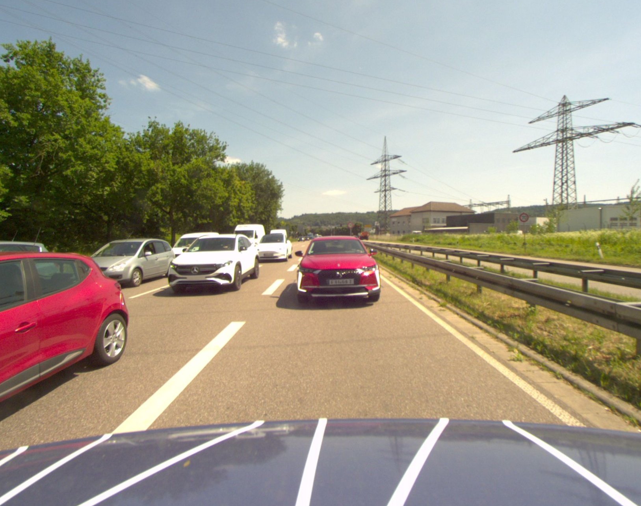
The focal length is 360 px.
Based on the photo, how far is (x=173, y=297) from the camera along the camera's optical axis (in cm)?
1001

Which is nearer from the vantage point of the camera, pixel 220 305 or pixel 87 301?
pixel 87 301

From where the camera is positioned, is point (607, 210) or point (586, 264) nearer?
point (586, 264)

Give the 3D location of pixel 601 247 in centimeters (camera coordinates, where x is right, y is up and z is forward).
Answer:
(1886, 40, 2391)

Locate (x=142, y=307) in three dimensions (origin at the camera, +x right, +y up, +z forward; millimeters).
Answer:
(-4341, -1325, 8827)

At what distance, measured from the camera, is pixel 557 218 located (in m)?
35.6

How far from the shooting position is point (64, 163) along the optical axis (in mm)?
21292

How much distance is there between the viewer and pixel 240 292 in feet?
34.7

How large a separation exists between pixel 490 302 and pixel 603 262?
17659mm

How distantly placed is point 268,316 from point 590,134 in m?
66.4

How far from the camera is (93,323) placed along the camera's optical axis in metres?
4.13

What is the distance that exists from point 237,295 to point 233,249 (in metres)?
2.05

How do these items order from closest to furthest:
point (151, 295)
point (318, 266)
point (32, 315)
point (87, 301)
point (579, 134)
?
1. point (32, 315)
2. point (87, 301)
3. point (318, 266)
4. point (151, 295)
5. point (579, 134)

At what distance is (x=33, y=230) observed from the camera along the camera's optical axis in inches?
929

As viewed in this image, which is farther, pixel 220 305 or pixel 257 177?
pixel 257 177

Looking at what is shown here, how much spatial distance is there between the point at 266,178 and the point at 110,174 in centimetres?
3317

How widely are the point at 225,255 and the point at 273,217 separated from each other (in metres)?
67.4

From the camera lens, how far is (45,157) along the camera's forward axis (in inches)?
954

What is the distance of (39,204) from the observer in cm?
2318

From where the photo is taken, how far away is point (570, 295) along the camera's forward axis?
344 inches

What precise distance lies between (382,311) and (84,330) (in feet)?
17.4

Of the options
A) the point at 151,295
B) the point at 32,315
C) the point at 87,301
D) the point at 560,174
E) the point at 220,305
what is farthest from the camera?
the point at 560,174

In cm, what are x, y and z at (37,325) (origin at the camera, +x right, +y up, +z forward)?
(-266, -68, 342)
